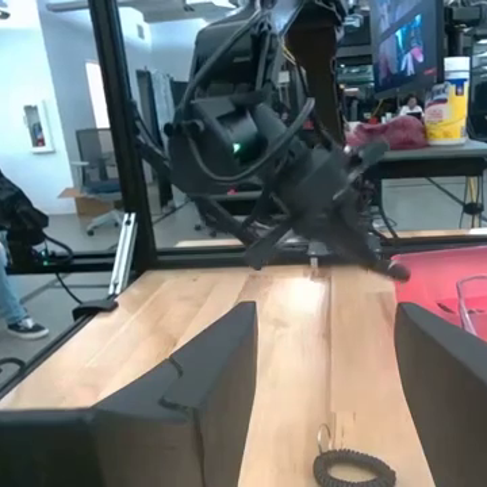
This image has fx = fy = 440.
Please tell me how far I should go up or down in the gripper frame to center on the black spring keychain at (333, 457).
211 mm down
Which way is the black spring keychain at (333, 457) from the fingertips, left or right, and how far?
22 mm to the right
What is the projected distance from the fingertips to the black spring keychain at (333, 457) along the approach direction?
157 mm
